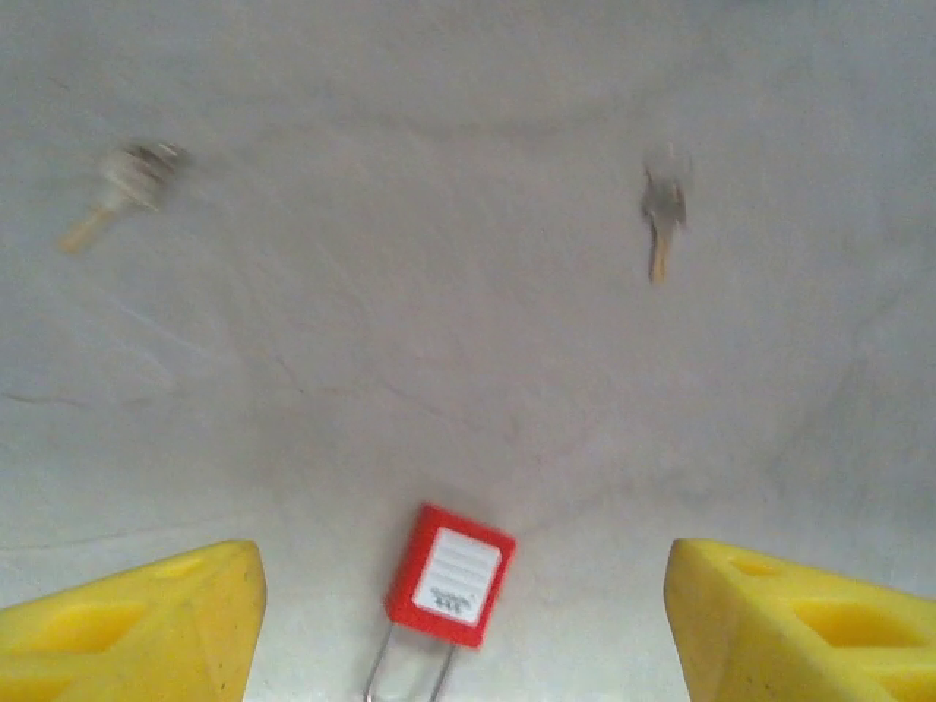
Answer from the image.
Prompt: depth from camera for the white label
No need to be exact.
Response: Approx. 220 millimetres.

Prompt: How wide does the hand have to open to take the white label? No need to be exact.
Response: Approx. 27 millimetres.

